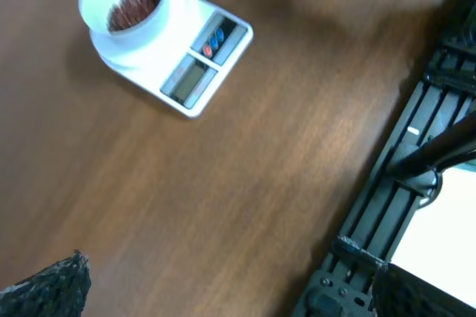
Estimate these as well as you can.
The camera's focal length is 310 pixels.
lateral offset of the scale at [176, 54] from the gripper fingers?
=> 84 mm left
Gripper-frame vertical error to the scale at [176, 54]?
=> 29 mm up
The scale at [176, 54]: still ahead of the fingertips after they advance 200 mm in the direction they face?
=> yes
